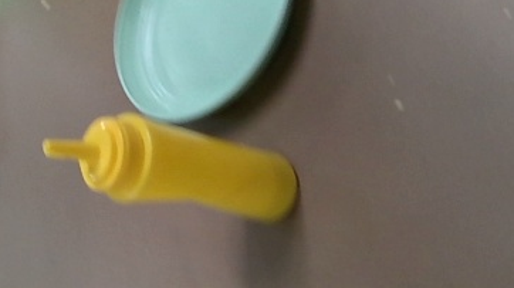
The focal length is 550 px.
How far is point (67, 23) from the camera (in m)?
0.638
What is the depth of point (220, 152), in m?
0.320
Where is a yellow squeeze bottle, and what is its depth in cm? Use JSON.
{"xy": [135, 158], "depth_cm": 27.5}
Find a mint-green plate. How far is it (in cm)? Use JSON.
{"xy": [205, 6], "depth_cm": 47.0}
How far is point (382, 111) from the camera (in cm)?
34.1
